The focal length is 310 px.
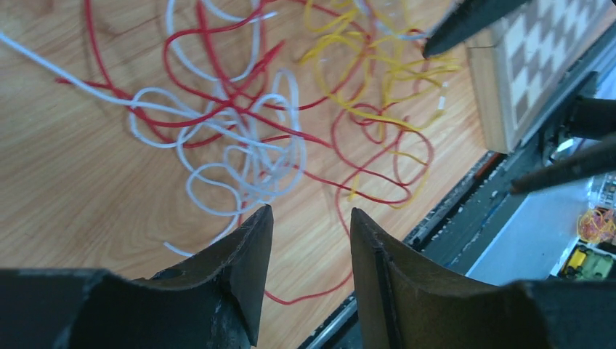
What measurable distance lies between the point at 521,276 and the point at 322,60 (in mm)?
647

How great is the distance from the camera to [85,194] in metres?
0.141

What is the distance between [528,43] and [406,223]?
21.6 centimetres

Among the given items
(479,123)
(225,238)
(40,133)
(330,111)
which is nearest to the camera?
(225,238)

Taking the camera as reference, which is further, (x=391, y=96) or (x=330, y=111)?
(x=391, y=96)

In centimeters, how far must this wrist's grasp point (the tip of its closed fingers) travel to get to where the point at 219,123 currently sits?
7.1

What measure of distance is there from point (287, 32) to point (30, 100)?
0.405 feet

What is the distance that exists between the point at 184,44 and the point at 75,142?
0.212 feet

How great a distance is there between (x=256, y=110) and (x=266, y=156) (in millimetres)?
29

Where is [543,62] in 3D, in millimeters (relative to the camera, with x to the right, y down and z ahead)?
(256, -128, 346)

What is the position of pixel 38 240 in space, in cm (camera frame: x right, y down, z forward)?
(-12.0, 2.7, 13.5)

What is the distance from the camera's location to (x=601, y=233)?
0.808 meters

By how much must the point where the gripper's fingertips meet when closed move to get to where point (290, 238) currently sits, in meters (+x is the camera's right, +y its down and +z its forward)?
(-0.015, 0.027, 0.076)

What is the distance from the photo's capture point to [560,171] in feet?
0.381

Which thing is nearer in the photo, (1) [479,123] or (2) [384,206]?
(2) [384,206]

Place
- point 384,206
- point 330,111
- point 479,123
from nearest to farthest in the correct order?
point 330,111 < point 384,206 < point 479,123

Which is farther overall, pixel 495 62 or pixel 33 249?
pixel 495 62

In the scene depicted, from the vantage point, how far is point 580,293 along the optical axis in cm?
3.4

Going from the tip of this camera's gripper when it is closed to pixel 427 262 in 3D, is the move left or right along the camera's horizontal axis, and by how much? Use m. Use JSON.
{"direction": "right", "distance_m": 0.033}

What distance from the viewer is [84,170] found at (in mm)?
139

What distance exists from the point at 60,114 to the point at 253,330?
4.60 inches

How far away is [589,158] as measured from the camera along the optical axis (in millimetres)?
110

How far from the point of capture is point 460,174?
35.3 centimetres

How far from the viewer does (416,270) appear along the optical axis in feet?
0.258

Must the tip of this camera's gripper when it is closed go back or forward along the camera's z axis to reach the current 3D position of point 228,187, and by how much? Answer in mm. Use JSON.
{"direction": "forward", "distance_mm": 34}

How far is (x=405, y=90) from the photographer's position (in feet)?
0.840

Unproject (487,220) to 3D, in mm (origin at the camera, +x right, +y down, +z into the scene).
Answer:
(237, 59, 425)
